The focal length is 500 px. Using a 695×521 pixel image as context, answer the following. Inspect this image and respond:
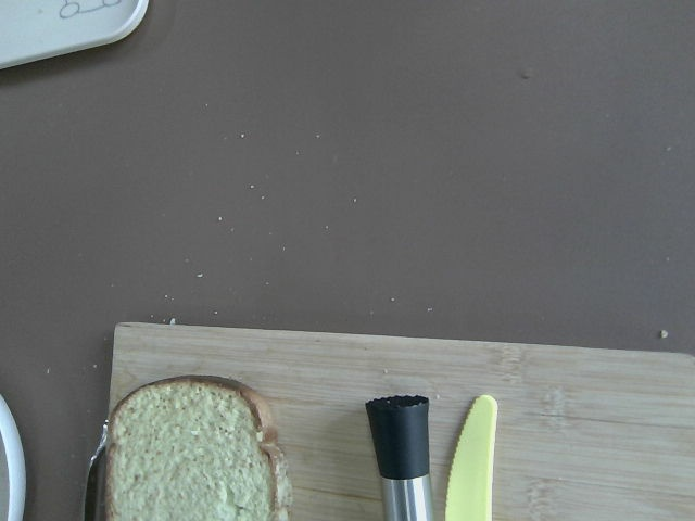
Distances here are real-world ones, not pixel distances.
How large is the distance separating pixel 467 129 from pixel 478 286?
0.093 metres

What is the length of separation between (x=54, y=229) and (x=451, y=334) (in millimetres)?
301

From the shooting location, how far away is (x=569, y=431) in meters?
0.249

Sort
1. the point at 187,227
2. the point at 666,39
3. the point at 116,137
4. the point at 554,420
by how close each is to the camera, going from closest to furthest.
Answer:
the point at 554,420 → the point at 666,39 → the point at 187,227 → the point at 116,137

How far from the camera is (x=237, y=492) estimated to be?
27.3 cm

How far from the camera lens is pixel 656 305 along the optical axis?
0.849ft

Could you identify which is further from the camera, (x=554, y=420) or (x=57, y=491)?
(x=57, y=491)

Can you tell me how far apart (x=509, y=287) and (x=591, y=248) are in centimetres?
4.7

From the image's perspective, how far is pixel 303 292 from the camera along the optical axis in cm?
31.5

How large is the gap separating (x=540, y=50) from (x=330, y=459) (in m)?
0.262

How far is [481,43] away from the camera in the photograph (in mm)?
300

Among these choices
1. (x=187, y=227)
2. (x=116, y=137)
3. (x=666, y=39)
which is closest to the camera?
(x=666, y=39)

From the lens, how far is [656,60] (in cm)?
27.2

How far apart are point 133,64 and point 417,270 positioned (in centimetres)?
26.4

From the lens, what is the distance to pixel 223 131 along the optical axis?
0.345 metres

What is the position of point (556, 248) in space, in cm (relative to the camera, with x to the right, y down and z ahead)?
(11.4, -0.6, 27.6)

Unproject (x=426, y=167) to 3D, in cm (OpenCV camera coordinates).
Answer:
(4.6, -5.5, 30.2)

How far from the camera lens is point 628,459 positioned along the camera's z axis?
240 millimetres

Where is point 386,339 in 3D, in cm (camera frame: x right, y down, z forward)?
(2.1, 4.5, 28.1)

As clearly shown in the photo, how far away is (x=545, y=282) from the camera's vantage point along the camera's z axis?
0.275 meters

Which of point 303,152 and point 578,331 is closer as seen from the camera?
point 578,331

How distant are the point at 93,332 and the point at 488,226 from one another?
0.279m

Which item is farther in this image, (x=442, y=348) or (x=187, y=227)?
(x=187, y=227)
